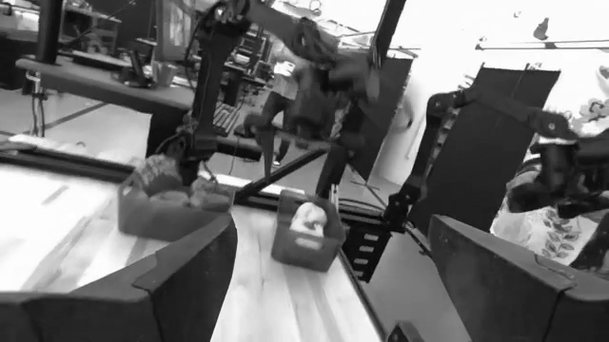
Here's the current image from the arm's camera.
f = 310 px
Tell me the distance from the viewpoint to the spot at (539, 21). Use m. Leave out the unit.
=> 3.561
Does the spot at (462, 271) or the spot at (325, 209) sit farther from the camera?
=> spot at (325, 209)
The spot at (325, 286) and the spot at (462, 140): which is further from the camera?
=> spot at (462, 140)
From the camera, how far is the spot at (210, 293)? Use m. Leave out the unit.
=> 0.083
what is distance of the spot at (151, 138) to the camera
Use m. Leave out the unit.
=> 0.998
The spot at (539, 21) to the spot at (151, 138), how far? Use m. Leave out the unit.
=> 4.440
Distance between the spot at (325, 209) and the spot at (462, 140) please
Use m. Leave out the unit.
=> 2.722
